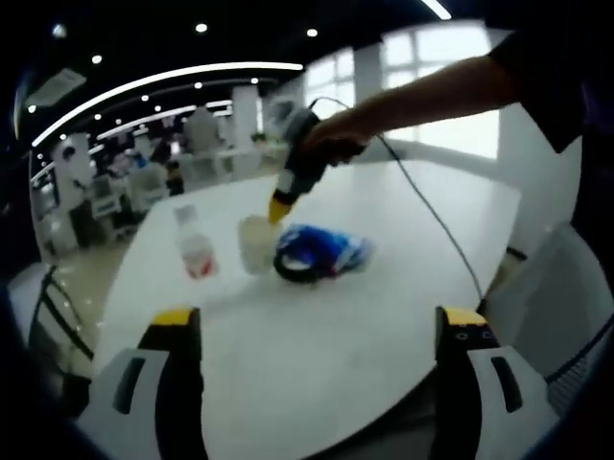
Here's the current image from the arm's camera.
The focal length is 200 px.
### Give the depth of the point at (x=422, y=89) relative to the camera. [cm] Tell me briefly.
Depth: 18.6 cm.

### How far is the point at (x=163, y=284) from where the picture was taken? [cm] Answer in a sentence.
It's about 33.6 cm away.

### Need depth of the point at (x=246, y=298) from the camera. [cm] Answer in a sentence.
The camera is 32.6 cm from the point at (x=246, y=298).

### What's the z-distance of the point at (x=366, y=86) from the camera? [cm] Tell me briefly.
274.4 cm, roughly.

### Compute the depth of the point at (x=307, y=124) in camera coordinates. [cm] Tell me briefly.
Roughly 26.4 cm.

